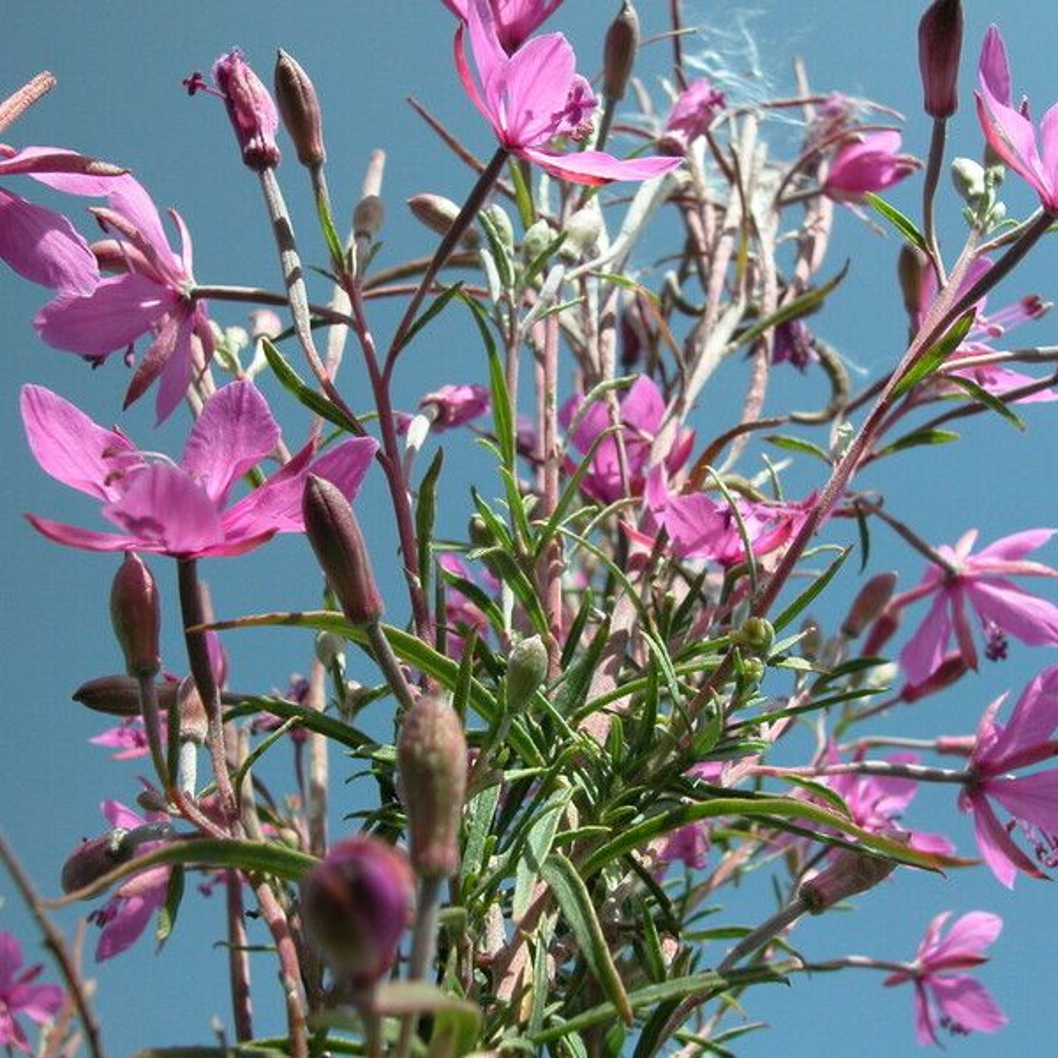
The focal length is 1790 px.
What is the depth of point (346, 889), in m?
0.105
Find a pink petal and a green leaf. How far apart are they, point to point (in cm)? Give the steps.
Pink petal: at (598, 166), depth ≈ 17.6 cm
Green leaf: at (586, 930), depth ≈ 14.5 cm
Offset in the image plane ≈ 6.8 cm
Depth offset = 17.6 - 14.5 = 3.1 cm
Total distance = √(offset in the image plane² + depth offset²) = √(6.8² + 3.1²) = 7.5 cm
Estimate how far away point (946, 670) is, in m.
0.227
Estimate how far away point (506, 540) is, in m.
0.185
